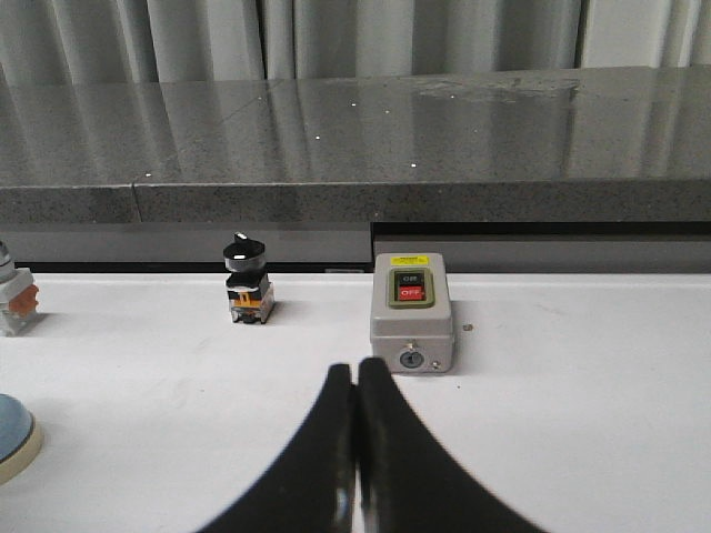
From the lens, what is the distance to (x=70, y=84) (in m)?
1.115

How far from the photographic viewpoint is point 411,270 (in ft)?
1.403

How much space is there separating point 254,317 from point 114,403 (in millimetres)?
124

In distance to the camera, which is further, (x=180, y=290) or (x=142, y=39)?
(x=142, y=39)

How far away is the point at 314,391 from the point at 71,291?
29.0 cm

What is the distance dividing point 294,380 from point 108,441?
12.6 centimetres

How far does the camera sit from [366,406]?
0.298ft

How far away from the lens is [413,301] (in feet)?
1.272

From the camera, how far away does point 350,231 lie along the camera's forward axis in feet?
1.723

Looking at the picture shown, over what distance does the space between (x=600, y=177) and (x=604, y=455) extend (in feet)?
0.795

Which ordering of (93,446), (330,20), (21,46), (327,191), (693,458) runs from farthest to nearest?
(21,46), (330,20), (327,191), (93,446), (693,458)

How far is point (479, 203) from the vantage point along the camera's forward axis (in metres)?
0.482

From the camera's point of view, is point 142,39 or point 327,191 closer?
point 327,191

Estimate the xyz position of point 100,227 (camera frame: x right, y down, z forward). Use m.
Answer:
(-0.249, -0.026, 0.546)

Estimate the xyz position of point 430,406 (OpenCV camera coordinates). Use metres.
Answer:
(0.052, 0.102, 0.366)

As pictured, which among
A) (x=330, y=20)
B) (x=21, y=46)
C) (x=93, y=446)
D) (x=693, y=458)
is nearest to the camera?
(x=693, y=458)

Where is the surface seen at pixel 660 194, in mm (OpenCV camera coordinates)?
(257, -49, 460)

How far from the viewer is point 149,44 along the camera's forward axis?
108.8 centimetres

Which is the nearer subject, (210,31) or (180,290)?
(180,290)

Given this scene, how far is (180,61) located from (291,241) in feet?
2.382

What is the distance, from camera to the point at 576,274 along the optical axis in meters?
0.514

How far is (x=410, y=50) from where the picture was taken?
3.411ft

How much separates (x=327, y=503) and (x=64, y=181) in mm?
553
